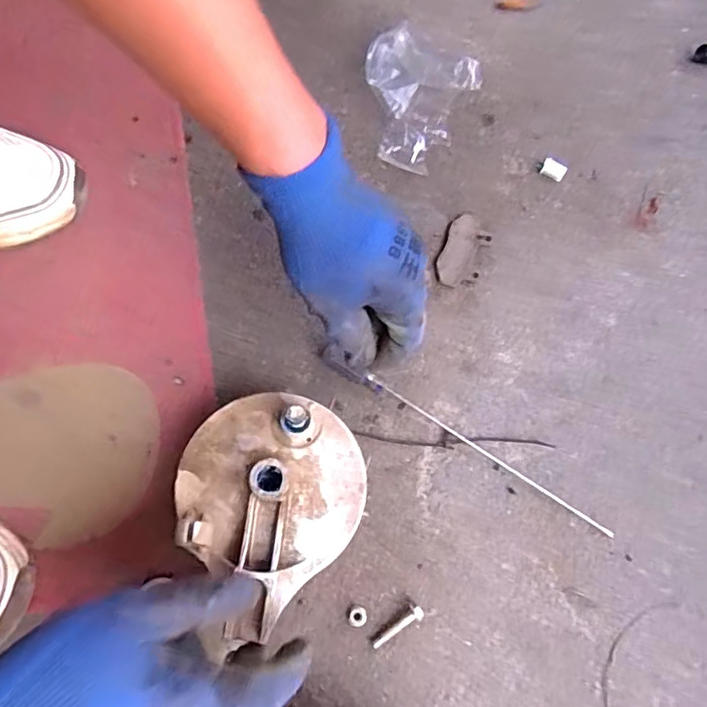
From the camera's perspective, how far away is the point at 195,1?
230mm

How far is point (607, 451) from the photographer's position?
0.420 metres

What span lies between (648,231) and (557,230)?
7.7 centimetres

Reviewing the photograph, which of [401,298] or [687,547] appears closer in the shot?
[401,298]

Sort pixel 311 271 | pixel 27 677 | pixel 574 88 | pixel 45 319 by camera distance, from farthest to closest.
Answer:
pixel 574 88, pixel 45 319, pixel 311 271, pixel 27 677

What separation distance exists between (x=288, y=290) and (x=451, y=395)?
160mm

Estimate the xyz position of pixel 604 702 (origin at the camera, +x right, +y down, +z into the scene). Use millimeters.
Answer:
(164, 228, 362)

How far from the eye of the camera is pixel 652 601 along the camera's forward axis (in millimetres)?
382

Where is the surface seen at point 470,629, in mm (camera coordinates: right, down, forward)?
(80, 188, 376)

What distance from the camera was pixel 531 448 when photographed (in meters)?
0.418

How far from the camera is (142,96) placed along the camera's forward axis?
52.0 centimetres

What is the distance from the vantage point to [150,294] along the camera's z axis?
455mm

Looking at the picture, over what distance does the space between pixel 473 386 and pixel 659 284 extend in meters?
0.186

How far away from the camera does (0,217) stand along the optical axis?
43.2 centimetres

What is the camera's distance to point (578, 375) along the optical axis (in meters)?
0.441

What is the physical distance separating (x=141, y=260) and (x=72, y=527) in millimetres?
215

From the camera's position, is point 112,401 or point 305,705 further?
point 112,401

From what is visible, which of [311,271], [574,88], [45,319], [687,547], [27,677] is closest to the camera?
[27,677]

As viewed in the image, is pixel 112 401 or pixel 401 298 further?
pixel 112 401

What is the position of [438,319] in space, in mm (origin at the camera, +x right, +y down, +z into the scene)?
(70, -28, 457)

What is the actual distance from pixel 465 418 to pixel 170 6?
1.058 feet

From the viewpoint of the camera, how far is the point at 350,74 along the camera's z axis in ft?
1.759

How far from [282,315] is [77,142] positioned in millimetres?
250
